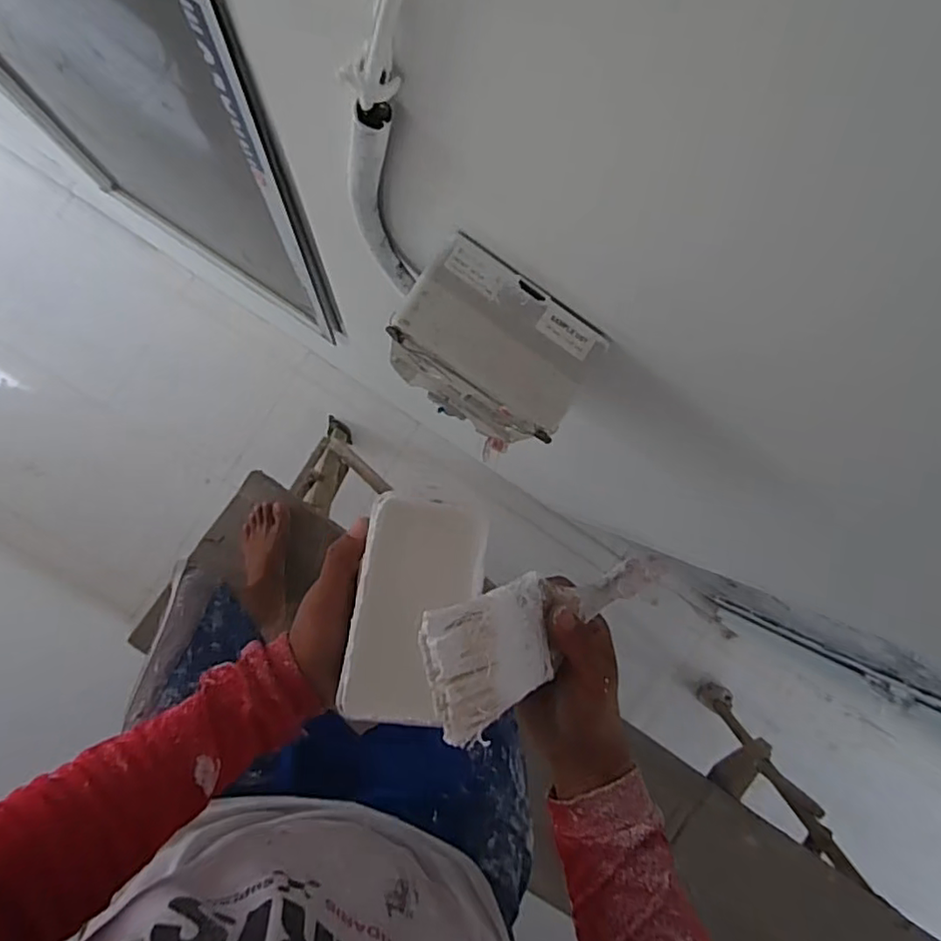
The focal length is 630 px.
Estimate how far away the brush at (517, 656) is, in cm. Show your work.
Opposite edges: (451, 746), (647, 559)
Physical size across the view ≈ 17.8 cm
Size in the image = √((647 − 451)² + (746 − 559)²) = 271 px
Depth = focal length × physical size ÷ size in the image = 630 × 17.8 ÷ 271 = 41.4 cm
